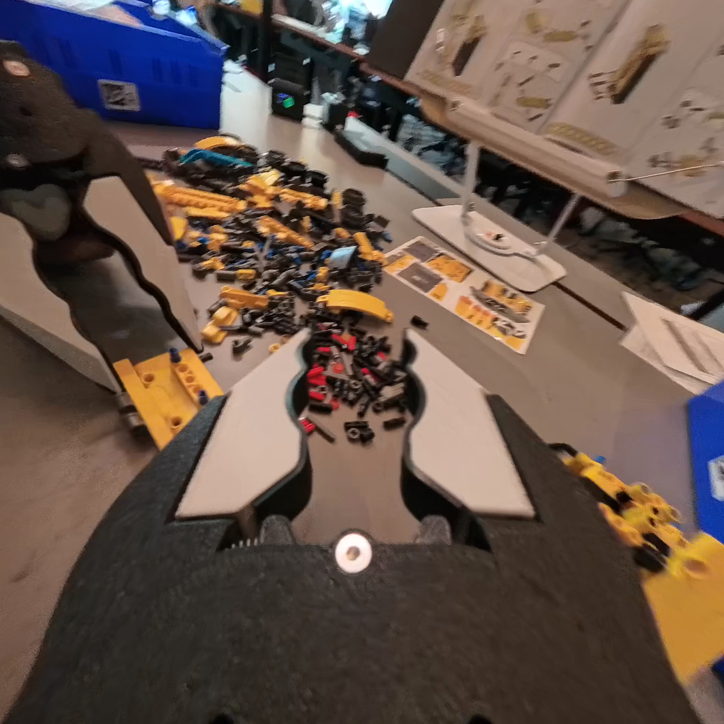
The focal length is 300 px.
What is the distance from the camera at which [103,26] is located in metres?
0.35

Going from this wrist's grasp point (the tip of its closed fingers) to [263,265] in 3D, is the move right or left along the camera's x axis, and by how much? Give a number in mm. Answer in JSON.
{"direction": "left", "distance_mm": 94}

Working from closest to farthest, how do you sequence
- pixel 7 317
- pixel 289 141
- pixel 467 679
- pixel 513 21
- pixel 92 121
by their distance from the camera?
pixel 467 679
pixel 7 317
pixel 92 121
pixel 513 21
pixel 289 141

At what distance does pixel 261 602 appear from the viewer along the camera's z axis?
0.152ft

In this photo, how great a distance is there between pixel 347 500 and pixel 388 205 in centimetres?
45.4

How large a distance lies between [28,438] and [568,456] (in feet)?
1.09

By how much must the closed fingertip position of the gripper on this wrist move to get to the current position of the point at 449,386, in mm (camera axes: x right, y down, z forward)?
(28, 22, -55)

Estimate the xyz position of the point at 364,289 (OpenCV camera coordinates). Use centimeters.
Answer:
(0.2, -7.2, 30.3)

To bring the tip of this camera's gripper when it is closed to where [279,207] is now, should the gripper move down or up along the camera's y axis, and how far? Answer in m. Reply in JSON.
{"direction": "up", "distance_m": 0.165}

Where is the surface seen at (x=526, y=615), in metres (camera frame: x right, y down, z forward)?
(0.024, 0.038, 0.045)

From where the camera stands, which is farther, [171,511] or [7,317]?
[7,317]

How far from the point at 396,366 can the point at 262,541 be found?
0.19 metres

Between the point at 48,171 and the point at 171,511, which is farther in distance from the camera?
the point at 48,171

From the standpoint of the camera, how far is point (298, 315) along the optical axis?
258 mm

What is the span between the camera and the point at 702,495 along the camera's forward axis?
0.23m

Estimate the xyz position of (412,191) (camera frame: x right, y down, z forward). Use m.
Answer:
(0.092, -0.311, 0.553)

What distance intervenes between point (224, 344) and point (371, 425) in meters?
0.12

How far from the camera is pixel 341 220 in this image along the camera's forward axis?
1.266 ft

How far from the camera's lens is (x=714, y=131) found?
261 millimetres

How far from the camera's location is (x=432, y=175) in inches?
26.13

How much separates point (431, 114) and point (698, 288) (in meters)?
4.11

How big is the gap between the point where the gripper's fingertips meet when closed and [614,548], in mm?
118

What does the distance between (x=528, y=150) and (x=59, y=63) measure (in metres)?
0.55

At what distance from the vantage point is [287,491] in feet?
0.22

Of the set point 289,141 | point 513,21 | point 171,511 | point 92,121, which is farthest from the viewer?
point 289,141

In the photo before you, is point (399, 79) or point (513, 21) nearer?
point (513, 21)

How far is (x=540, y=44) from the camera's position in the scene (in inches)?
12.06
